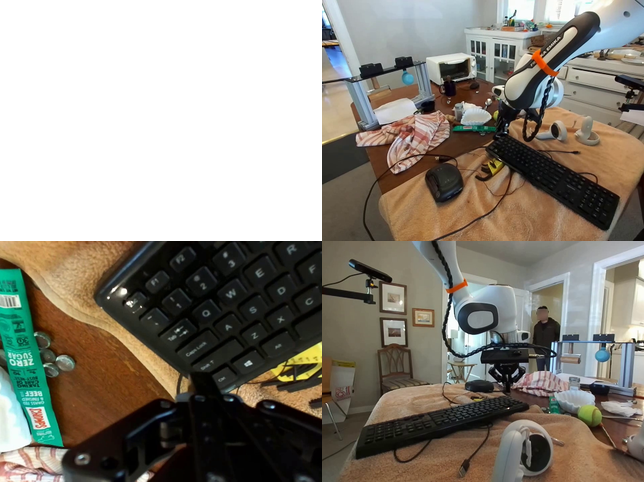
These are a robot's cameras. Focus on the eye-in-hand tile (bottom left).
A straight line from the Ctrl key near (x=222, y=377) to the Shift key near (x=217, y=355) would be 2.4 cm long.
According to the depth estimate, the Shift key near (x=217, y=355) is 18.4 cm from the camera.
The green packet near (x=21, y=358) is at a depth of 22.9 cm.
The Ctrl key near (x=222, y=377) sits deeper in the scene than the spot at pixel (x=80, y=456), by 11.3 cm.
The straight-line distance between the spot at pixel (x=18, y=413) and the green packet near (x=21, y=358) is 7.2 cm.
